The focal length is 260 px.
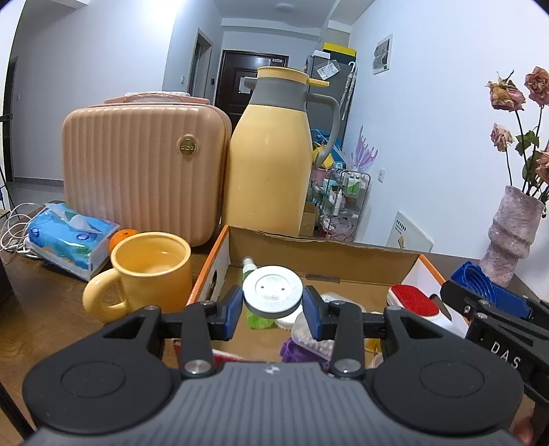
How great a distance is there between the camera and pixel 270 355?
10.06 inches

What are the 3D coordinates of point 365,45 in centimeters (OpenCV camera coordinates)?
(98.1, -196.5, 209.2)

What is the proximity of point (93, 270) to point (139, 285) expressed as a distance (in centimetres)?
13.3

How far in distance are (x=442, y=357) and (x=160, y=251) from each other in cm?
32.1

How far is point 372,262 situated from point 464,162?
0.896m

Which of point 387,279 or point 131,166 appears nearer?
point 131,166

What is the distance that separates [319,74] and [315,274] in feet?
9.082

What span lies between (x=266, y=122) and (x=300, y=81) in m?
0.084

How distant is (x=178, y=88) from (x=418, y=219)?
9.120ft

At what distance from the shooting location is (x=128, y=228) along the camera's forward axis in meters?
0.385

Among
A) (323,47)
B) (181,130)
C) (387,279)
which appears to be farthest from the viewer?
(323,47)

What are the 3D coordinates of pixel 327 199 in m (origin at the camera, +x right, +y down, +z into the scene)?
(0.470, -0.256, 2.191)

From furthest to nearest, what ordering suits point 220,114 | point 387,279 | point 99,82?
point 99,82 > point 387,279 > point 220,114

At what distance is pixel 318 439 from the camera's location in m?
0.036

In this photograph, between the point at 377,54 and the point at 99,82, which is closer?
the point at 377,54

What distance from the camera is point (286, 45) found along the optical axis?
3603 millimetres

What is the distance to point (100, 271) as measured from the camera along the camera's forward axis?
314 mm

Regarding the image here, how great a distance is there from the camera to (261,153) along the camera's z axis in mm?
355

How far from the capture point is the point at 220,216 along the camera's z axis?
0.425m

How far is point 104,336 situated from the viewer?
0.068 m

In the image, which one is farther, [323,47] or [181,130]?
[323,47]

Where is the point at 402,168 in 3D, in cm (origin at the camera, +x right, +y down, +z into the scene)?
(80.6, -37.7, 143.1)

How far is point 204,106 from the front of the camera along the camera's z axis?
326 millimetres
